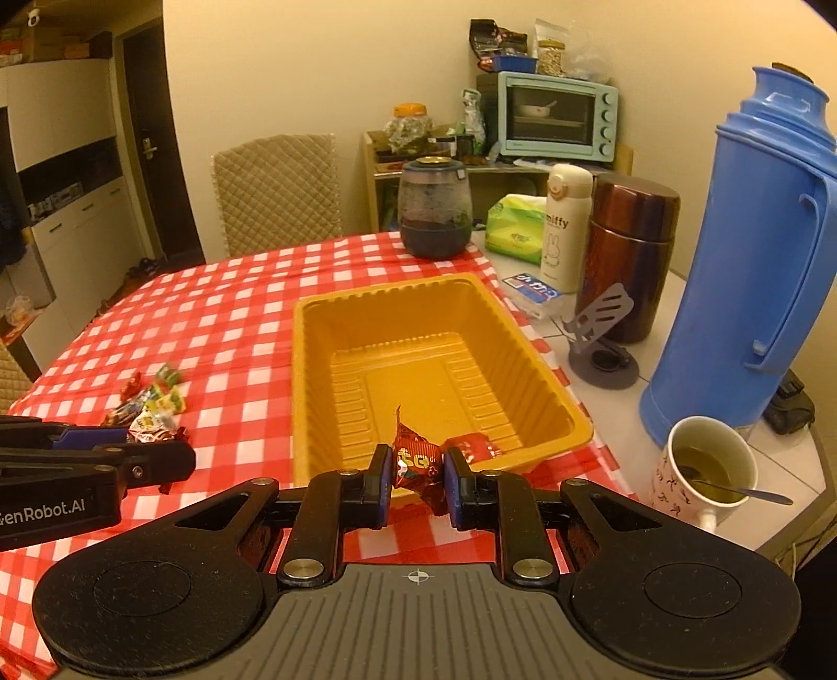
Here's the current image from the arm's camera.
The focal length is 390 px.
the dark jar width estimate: 12.1 centimeters
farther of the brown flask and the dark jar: the dark jar
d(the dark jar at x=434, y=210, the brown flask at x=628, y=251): 31.1 centimeters
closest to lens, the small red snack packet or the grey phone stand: the small red snack packet
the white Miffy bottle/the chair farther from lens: the chair
